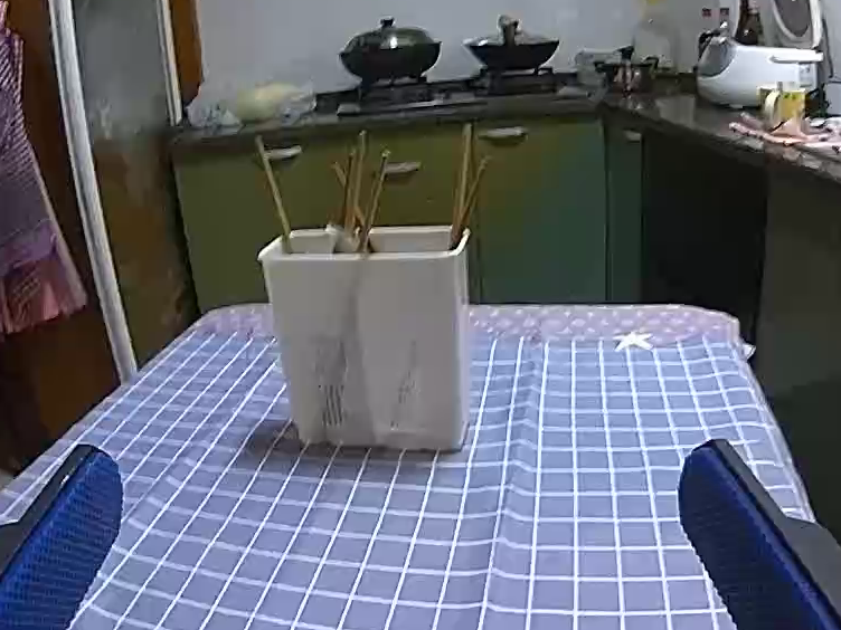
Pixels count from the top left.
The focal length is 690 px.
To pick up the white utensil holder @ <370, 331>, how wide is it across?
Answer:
Roughly 0.140 meters.
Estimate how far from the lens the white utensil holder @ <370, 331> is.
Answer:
About 0.484 meters from the camera.
